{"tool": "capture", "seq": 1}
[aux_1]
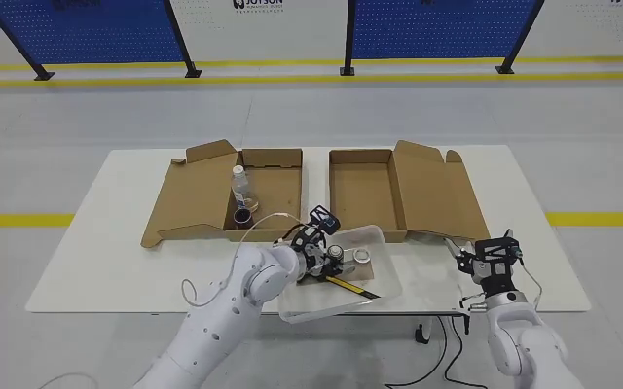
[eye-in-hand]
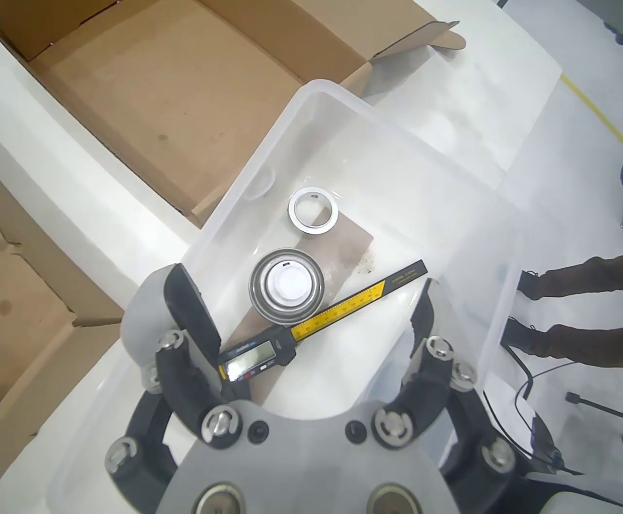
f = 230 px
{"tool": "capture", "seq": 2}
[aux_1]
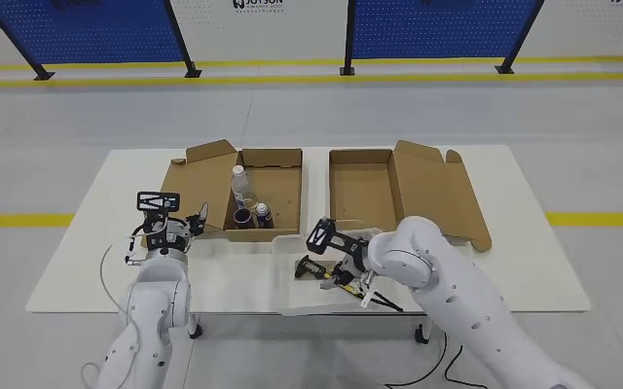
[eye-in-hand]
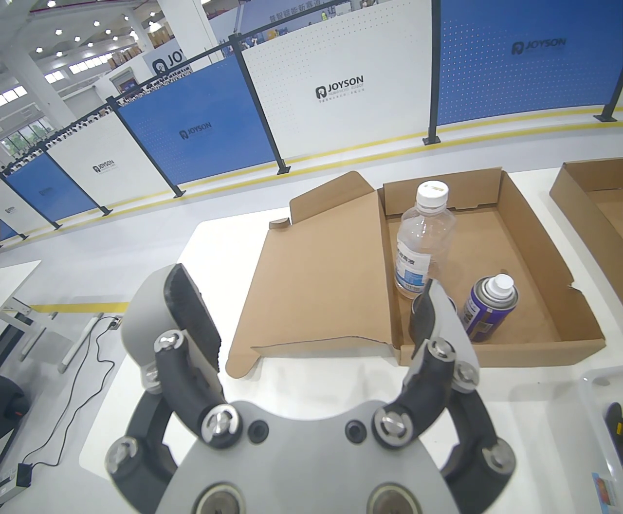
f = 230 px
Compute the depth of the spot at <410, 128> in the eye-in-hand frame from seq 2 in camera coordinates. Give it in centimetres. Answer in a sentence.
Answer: The distance between the camera and the spot at <410, 128> in the eye-in-hand frame from seq 2 comes out to 207.9 cm.
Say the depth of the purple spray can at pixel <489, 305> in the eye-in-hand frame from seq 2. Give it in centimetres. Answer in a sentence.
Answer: The camera sees the purple spray can at pixel <489, 305> in the eye-in-hand frame from seq 2 at a depth of 23.6 cm.
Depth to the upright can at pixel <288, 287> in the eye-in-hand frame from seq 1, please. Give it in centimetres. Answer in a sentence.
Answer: By my estimate, the upright can at pixel <288, 287> in the eye-in-hand frame from seq 1 is 20.1 cm from the camera.
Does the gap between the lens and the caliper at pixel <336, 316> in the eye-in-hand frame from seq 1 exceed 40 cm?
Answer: no
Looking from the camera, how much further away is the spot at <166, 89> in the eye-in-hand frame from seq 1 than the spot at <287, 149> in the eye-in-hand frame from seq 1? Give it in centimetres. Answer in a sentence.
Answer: With the spot at <287, 149> in the eye-in-hand frame from seq 1 set to zero depth, the spot at <166, 89> in the eye-in-hand frame from seq 1 sits at 6.9 cm.
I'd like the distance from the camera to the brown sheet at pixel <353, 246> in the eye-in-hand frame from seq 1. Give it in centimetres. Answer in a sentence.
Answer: The distance between the camera and the brown sheet at pixel <353, 246> in the eye-in-hand frame from seq 1 comes out to 24.5 cm.
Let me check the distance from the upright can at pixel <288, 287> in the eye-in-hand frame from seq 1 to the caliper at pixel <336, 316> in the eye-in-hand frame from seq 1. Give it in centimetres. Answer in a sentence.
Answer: The segment joining the upright can at pixel <288, 287> in the eye-in-hand frame from seq 1 and the caliper at pixel <336, 316> in the eye-in-hand frame from seq 1 has a length of 5.6 cm.
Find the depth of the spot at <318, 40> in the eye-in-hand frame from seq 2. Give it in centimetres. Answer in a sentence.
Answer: The image puts the spot at <318, 40> in the eye-in-hand frame from seq 2 at a depth of 165.9 cm.
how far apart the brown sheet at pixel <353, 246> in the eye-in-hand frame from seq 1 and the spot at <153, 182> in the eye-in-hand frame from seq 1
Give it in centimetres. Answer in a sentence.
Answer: distance from the brown sheet at pixel <353, 246> in the eye-in-hand frame from seq 1 to the spot at <153, 182> in the eye-in-hand frame from seq 1 is roughly 20.9 cm
